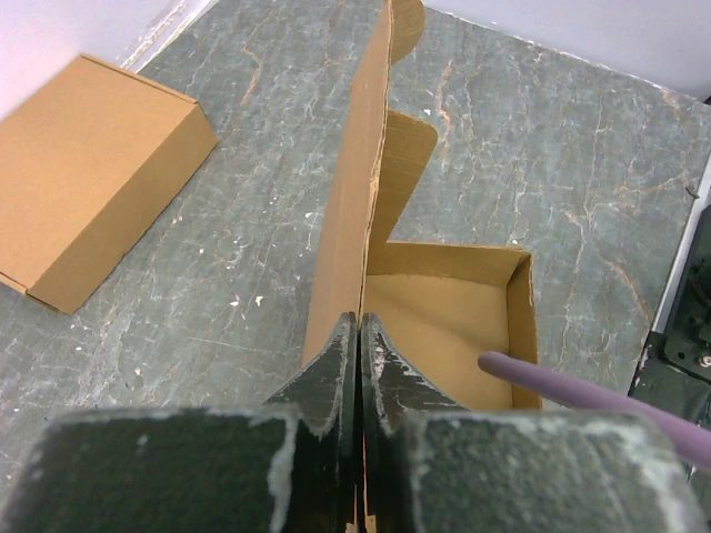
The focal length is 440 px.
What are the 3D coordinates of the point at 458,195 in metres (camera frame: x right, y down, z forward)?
(0.109, -0.079, 0.492)

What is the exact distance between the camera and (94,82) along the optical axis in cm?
49.5

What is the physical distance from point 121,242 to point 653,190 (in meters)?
0.591

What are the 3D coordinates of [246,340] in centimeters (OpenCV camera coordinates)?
(-11.4, 7.3, 42.6)

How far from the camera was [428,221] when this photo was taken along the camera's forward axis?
1.569 feet

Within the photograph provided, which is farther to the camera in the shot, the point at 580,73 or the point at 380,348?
the point at 580,73

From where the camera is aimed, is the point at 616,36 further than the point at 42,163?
Yes

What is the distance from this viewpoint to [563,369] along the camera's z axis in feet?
1.330

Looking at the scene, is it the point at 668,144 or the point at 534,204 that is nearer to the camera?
the point at 534,204

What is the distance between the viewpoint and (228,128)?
544 mm

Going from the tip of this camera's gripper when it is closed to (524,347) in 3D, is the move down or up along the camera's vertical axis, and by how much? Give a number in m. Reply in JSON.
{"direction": "down", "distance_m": 0.053}

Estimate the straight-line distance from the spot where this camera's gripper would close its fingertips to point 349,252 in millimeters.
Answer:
28

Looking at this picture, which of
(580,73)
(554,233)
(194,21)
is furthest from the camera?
(194,21)

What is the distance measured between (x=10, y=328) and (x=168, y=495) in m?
0.535

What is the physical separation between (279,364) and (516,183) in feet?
1.077

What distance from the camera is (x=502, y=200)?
0.488 metres

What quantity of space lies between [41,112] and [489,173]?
510 mm

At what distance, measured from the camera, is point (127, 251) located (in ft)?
1.537

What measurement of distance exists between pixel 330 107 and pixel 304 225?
0.583ft

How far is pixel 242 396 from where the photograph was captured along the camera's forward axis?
40.3cm

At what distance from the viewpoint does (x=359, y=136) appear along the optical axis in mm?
191

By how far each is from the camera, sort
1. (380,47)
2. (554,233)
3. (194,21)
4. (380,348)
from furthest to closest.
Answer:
(194,21), (554,233), (380,47), (380,348)

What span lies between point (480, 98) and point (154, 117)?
1.285ft

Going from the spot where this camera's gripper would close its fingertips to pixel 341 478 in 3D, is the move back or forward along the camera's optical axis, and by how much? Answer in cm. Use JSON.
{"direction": "back", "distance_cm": 9.1}

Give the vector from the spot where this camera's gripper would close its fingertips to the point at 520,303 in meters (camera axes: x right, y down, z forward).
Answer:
(0.149, 0.016, 0.251)

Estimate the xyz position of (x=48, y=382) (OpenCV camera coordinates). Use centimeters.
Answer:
(-30.2, 11.2, 41.3)

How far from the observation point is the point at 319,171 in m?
0.512
